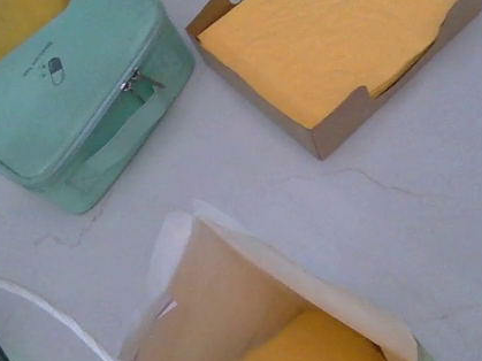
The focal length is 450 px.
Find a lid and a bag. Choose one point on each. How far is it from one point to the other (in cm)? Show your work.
Lid: pixel (35, 106), depth ~ 51.4 cm
Bag: pixel (64, 109), depth ~ 49.2 cm
Gap in the image plane ~ 4.2 cm
Depth gap = 51.4 - 49.2 = 2.2 cm
Straight-line distance = sqrt(gap in the image plane**2 + depth gap**2) = sqrt(4.2**2 + 2.2**2) = 4.7 cm
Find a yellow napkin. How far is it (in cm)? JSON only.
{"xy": [315, 35], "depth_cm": 45.9}
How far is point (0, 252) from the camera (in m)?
0.59
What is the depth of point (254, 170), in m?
0.48
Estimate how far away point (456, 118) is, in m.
0.41
